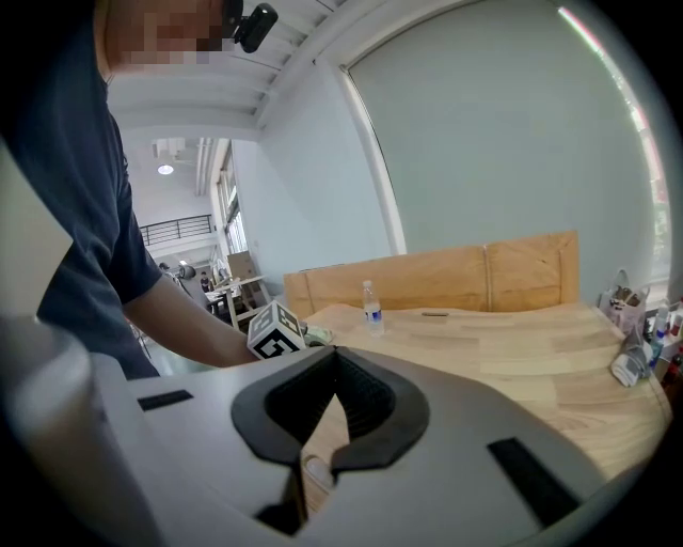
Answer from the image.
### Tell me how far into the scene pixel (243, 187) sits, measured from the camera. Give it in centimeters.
230

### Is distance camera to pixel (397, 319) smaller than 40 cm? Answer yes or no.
no

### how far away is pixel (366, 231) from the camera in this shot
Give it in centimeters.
96

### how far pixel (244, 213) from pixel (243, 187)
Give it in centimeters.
44

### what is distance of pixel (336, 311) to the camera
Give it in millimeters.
1024

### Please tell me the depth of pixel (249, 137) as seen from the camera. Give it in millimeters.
1526

